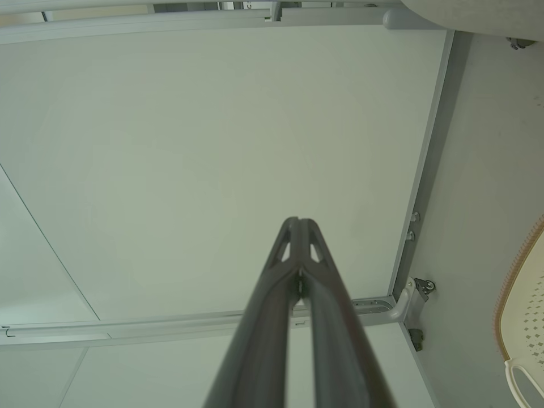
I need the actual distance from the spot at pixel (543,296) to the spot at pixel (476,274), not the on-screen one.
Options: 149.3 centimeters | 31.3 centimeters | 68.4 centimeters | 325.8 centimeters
31.3 centimeters
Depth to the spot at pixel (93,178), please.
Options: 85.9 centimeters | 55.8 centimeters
85.9 centimeters
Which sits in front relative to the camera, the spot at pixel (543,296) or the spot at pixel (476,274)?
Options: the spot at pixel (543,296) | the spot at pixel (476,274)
the spot at pixel (543,296)
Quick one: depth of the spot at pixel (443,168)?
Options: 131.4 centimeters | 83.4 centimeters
83.4 centimeters
